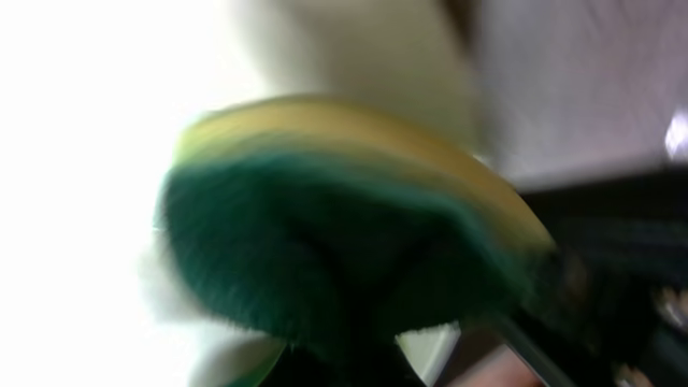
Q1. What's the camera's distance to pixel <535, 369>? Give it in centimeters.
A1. 8.3 centimeters

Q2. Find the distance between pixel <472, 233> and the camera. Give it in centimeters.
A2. 8.6 centimeters

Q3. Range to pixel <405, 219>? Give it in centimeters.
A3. 8.5 centimeters

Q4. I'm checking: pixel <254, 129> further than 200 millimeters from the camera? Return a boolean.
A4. false

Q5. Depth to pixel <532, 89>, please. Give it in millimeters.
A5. 120 millimeters

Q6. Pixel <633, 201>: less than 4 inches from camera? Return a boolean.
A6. true

